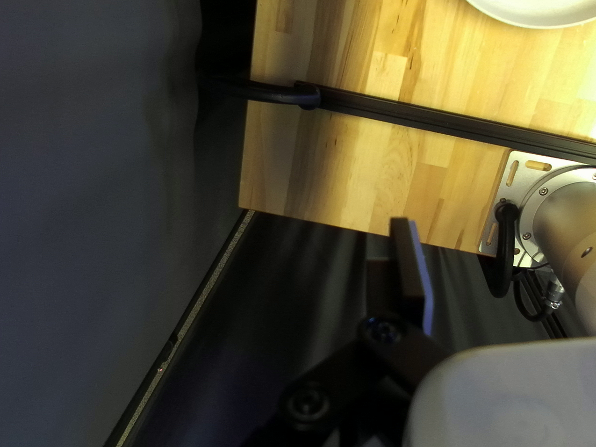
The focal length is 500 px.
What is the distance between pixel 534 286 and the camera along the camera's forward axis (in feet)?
1.84

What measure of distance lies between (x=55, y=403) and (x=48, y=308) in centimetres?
11.1

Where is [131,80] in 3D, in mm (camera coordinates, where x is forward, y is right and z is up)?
(508, -159, 138)

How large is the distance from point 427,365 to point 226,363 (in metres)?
0.71

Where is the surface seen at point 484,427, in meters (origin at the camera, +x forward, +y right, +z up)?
(0.064, 0.025, -0.028)

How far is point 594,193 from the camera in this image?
457mm

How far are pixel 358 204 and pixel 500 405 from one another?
50.5 centimetres

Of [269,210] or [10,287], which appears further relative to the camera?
[269,210]

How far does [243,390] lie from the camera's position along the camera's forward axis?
0.73 meters

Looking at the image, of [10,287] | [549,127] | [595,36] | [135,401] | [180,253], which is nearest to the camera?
[10,287]

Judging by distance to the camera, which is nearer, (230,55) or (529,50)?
(529,50)

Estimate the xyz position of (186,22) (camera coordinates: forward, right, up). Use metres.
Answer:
(0.602, -0.126, 0.232)

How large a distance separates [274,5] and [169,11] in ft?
0.42

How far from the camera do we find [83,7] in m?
0.41

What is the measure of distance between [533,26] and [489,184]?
0.16 m

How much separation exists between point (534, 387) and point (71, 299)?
486mm

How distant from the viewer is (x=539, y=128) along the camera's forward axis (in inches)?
19.73

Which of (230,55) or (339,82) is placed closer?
(339,82)

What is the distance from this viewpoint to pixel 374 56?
0.50 meters

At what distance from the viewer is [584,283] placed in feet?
1.29

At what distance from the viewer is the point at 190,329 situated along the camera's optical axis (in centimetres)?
82.0

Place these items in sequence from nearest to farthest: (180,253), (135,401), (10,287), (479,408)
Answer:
(479,408) < (10,287) < (135,401) < (180,253)

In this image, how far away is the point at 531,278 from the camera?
0.56 m
